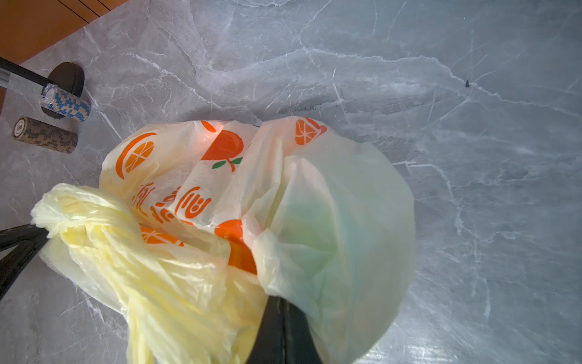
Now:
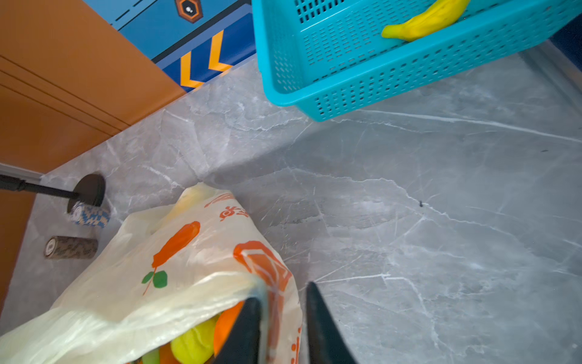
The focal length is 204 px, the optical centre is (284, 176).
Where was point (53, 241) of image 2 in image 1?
[22, 122]
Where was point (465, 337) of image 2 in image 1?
[495, 223]
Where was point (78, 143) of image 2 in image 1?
[49, 28]
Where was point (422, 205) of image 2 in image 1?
[468, 85]
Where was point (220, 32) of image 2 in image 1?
out of view
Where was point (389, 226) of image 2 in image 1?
[423, 110]
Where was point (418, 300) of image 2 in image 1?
[445, 187]
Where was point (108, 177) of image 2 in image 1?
[87, 67]
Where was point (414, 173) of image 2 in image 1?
[465, 48]
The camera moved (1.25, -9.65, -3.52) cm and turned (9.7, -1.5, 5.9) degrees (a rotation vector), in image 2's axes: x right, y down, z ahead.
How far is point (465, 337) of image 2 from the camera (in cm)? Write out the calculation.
Same point in image 1: (495, 223)
Lens distortion: small, but non-square pixels can throw off triangulation
Depth ≈ 19.2 cm
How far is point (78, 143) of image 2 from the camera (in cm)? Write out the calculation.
Same point in image 1: (49, 28)
Lens distortion: small, but non-square pixels can throw off triangulation
Depth ≈ 58.0 cm
